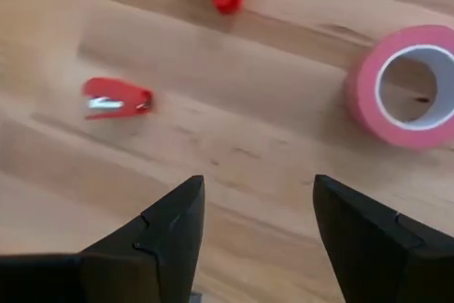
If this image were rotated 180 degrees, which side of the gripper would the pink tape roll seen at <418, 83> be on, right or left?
left
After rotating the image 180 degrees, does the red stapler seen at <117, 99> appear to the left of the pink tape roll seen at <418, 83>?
no
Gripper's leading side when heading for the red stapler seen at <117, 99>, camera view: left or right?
left
